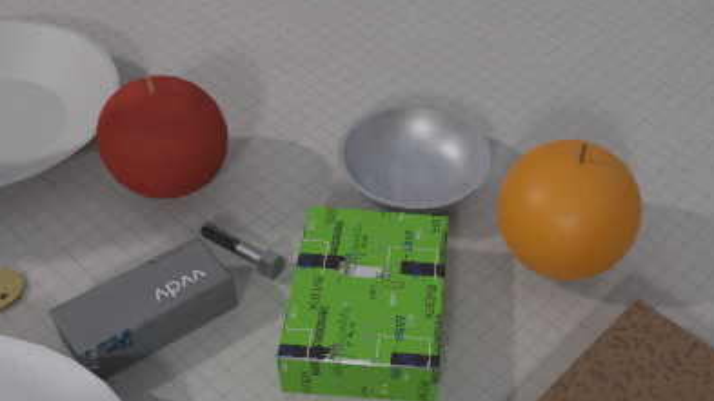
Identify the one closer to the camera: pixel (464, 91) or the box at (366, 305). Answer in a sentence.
The box at (366, 305) is closest.
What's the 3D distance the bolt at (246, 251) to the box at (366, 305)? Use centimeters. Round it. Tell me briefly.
Approximately 8 centimetres.
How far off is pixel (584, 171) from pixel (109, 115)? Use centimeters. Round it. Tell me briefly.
23 centimetres
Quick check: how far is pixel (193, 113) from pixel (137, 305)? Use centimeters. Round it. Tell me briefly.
About 10 centimetres, straight-line.
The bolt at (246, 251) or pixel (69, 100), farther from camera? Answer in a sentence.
My answer is pixel (69, 100).
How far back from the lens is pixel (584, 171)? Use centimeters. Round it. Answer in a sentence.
Its depth is about 38 centimetres.
